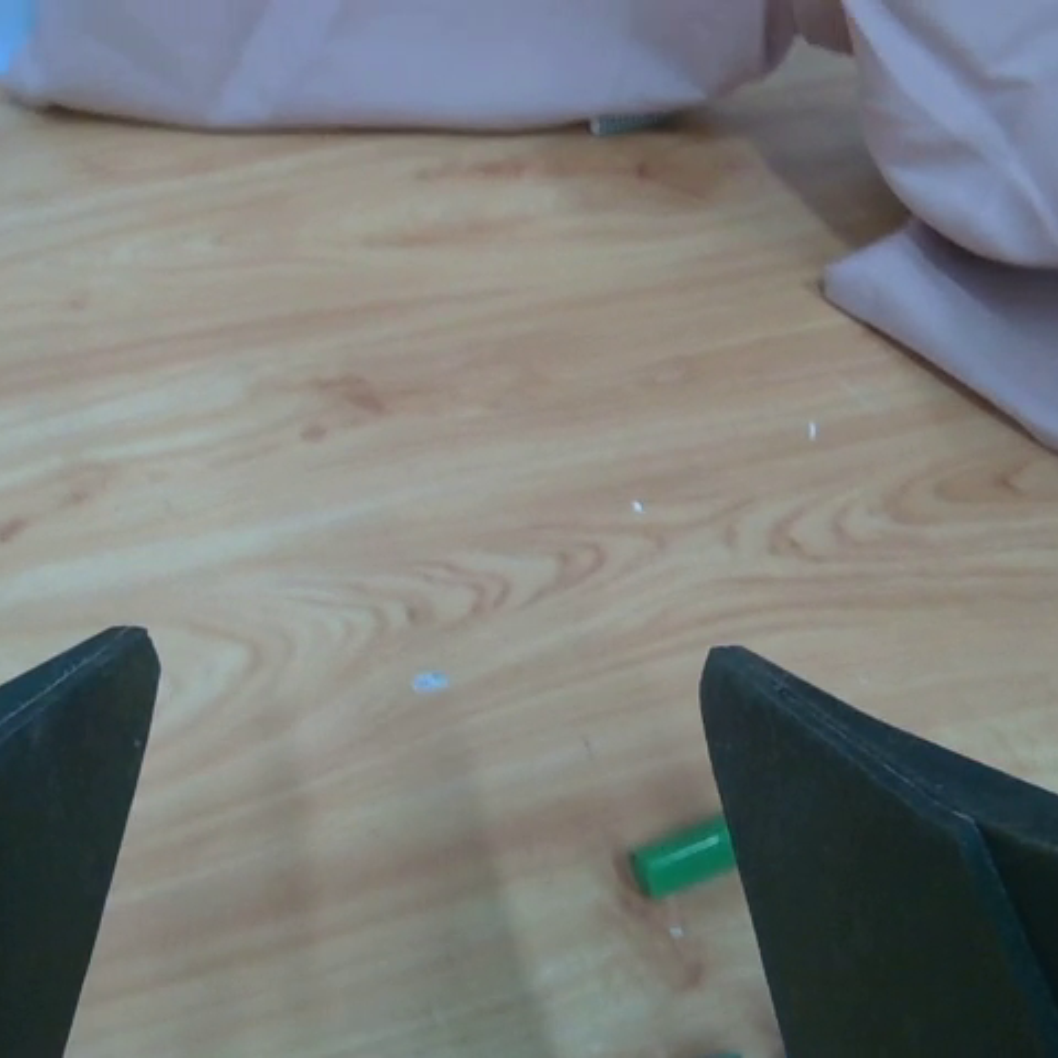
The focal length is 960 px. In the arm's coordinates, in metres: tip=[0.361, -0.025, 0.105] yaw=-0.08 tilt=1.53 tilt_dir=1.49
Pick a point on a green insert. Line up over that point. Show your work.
Green insert: at (691, 858)
Spot straight below the gripper: (453, 860)
Offset right in the image ≈ 0.054 m
Offset up in the image ≈ -0.003 m
Image right, in the arm's axes = (cos(yaw), sin(yaw)) = (cos(-0.08), sin(-0.08)) = (0.997, -0.080)
Image up, in the arm's axes = (-sin(yaw), cos(yaw)) = (0.080, 0.997)
Move = offset right × image right + offset up × image up = 0.054 × (0.997, -0.080) + (-0.003) × (0.080, 0.997) = (0.054, -0.007) m
Target = tip + move = (0.361, -0.025) + (0.054, -0.007) = (0.415, -0.032) m
Distance to move = √(0.054² + (-0.007)²) = 0.054 m
Lined up to begin with (within 0.02 m)? 0.054 ≥ 0.02, so no
